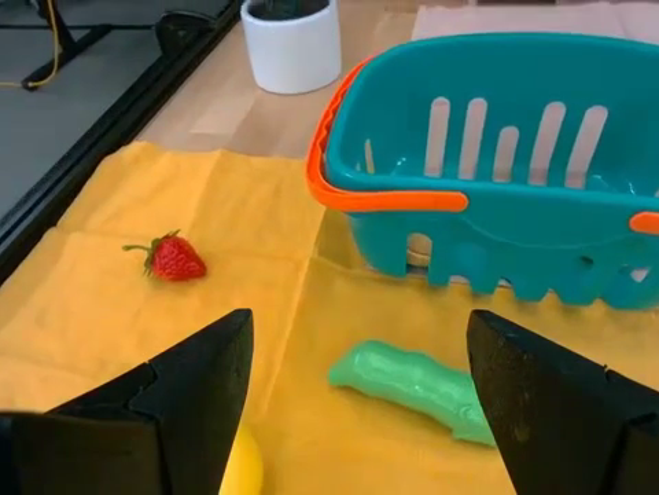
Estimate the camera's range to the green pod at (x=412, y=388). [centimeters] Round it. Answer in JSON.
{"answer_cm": 21}
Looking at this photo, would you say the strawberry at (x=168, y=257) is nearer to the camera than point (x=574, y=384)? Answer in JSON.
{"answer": false}
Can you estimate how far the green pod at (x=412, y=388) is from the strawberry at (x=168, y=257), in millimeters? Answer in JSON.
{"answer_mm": 173}
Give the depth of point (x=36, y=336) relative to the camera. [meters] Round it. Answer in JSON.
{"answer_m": 0.28}
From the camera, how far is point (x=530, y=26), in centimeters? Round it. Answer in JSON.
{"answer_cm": 51}
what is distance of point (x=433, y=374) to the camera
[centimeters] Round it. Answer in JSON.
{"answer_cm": 21}
